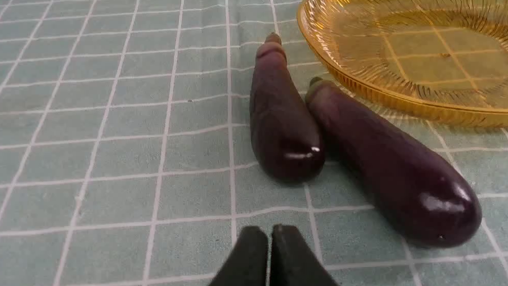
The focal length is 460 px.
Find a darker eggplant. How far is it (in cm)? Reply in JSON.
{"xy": [427, 200], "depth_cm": 22.7}
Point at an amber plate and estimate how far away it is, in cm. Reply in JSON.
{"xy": [445, 35], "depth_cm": 40.7}
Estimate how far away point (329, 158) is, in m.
0.300
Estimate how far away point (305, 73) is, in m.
0.373
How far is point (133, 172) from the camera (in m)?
0.297
